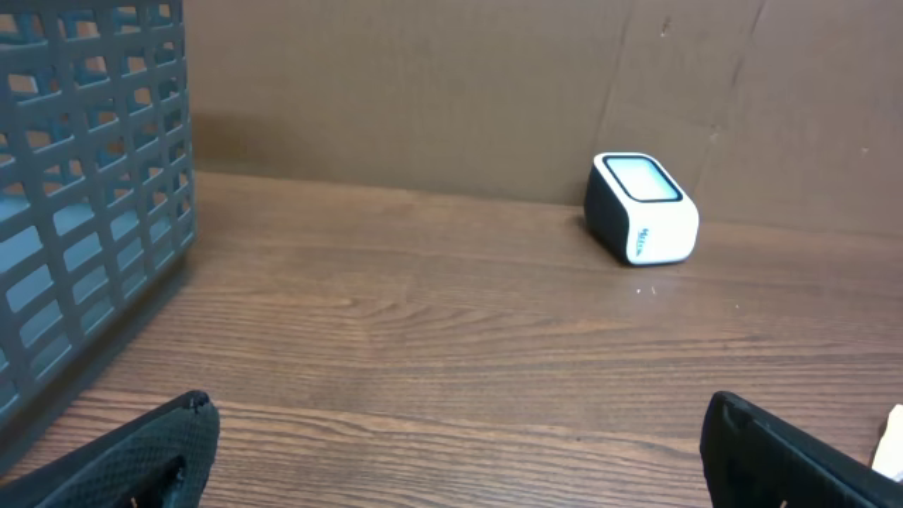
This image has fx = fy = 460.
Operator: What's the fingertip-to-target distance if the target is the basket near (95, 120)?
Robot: 289 mm
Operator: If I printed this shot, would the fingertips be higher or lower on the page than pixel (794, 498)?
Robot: higher
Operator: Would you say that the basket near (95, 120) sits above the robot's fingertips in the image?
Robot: yes
